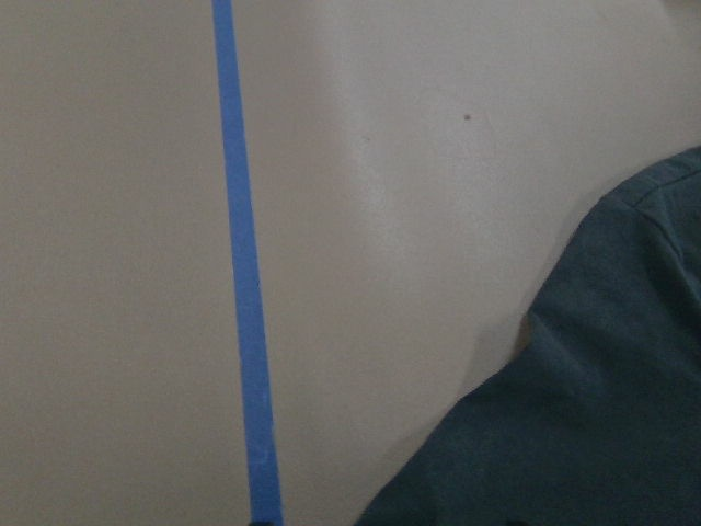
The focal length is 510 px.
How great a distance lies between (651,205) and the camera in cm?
24.6

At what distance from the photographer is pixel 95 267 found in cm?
19.2

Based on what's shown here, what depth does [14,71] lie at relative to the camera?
226 millimetres

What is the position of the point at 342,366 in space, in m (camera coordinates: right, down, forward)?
(-0.003, 0.038, 0.192)

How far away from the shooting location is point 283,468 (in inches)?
6.77

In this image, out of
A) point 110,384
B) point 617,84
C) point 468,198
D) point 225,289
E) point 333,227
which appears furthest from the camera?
point 617,84

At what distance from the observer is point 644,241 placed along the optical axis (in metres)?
0.23

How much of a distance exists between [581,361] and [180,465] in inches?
6.16

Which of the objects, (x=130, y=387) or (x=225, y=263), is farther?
(x=225, y=263)

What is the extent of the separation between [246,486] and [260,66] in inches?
7.60

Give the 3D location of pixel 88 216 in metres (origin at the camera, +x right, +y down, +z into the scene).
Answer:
(-0.104, -0.020, 0.201)

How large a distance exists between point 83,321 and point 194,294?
39 mm

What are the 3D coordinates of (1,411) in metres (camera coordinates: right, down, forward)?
(-0.113, 0.047, 0.164)

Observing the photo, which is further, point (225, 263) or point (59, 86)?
point (59, 86)

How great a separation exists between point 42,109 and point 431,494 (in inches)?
8.76

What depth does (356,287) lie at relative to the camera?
0.21m

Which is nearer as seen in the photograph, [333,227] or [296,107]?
[333,227]

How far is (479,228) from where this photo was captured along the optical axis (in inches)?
9.22

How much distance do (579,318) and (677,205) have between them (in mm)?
95

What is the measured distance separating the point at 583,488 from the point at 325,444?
9.6 centimetres

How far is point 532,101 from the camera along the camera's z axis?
11.08 inches

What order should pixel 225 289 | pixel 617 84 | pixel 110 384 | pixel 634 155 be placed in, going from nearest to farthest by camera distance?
pixel 110 384
pixel 225 289
pixel 634 155
pixel 617 84

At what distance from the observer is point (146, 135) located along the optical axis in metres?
0.22
